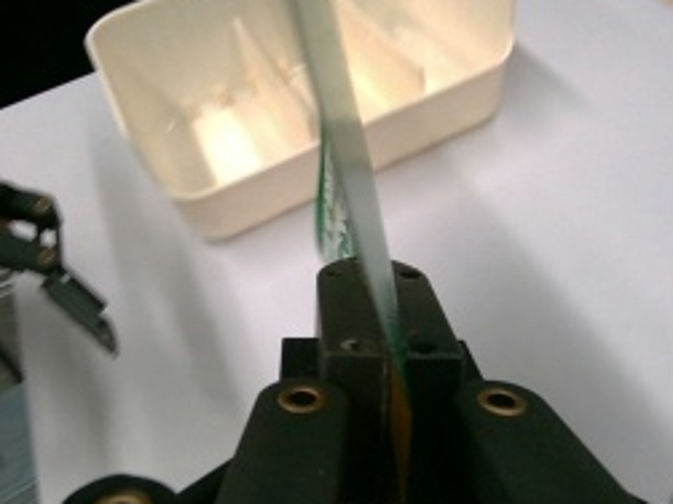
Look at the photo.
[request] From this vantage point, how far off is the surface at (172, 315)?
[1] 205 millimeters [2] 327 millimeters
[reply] 2
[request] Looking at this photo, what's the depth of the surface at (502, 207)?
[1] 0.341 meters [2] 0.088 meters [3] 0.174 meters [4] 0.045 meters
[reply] 1
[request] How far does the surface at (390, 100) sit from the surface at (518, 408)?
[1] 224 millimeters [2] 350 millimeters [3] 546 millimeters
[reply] 2
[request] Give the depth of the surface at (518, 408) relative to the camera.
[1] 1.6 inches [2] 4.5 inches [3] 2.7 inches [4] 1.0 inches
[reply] 3
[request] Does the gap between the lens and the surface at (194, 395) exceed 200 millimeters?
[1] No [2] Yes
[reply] 2
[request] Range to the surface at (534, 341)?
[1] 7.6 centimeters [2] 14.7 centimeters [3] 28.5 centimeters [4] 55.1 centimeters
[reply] 3
